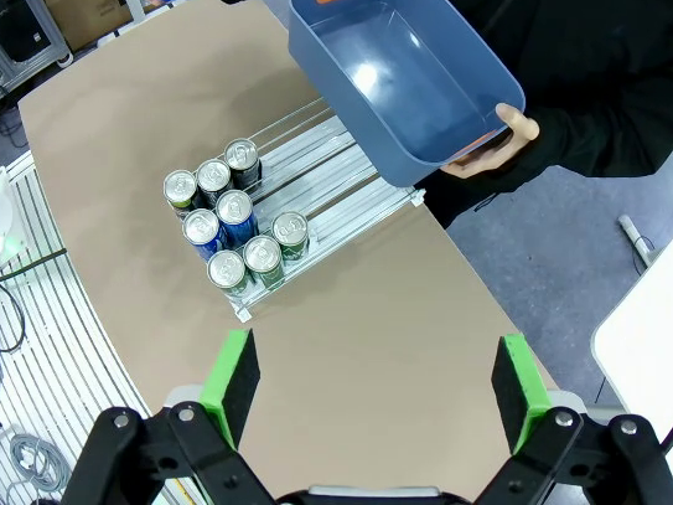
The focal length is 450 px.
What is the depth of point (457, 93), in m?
0.600
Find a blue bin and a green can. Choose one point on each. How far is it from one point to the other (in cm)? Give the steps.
Blue bin: pixel (413, 82), depth ≈ 59.5 cm
Green can: pixel (262, 251), depth ≈ 59.4 cm
Difference across the image ≈ 31.0 cm
Depth difference = 59.5 − 59.4 = 0.1 cm
Total distance = √(difference across the image² + depth difference²) = √(31.0² + 0.1²) = 31.0 cm
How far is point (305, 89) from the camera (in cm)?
84.5
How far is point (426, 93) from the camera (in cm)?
59.3
